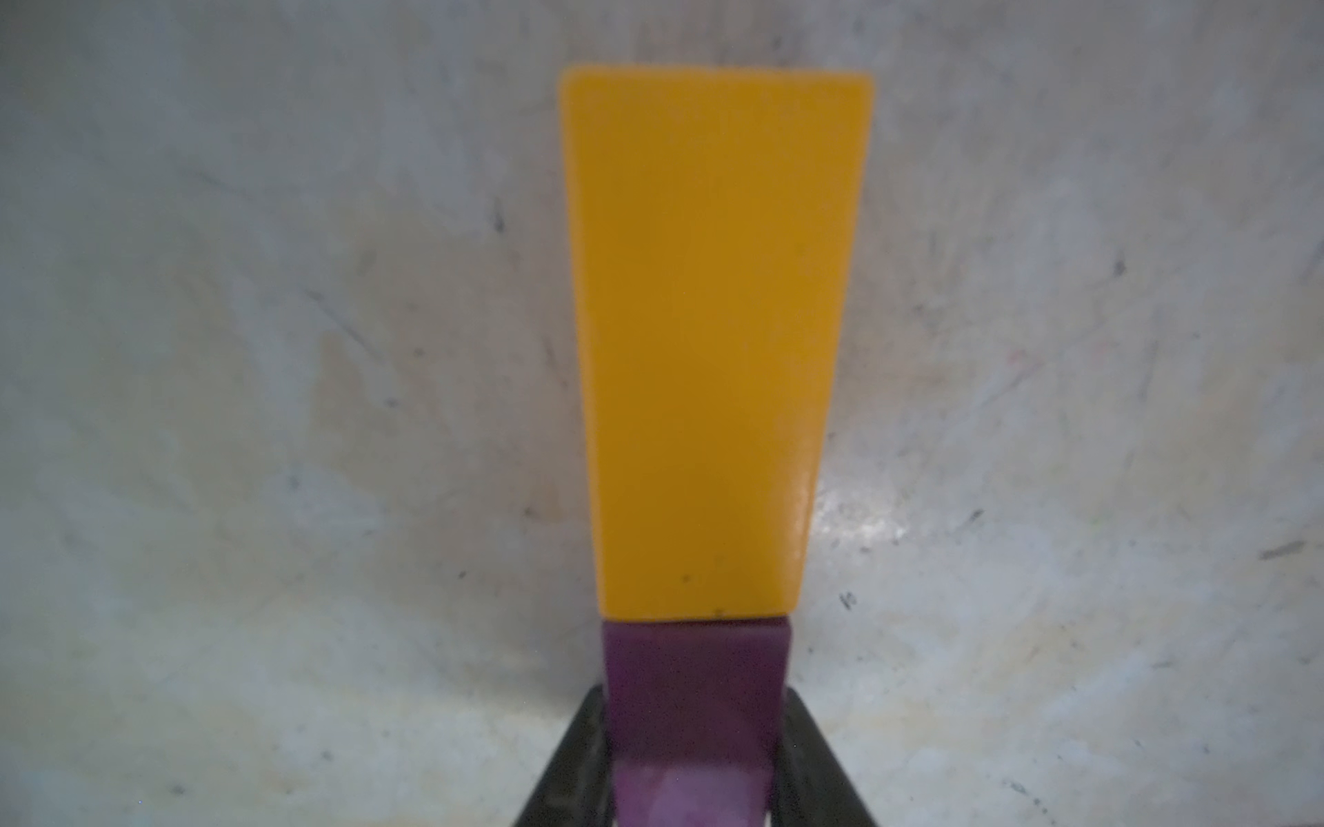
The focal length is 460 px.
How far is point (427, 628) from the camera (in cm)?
8.1
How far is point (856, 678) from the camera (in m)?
0.091
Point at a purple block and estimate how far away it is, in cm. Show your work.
Location: (696, 679)
Endpoints: (608, 726), (780, 721)
Size in pixels = √((780 - 608)² + (726 - 721)²) = 172 px
True size ≈ 2.7 cm
Distance from the camera = focal length × true size / size in pixels = 460 × 2.7 / 172 = 7.2 cm
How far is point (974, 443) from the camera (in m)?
0.070
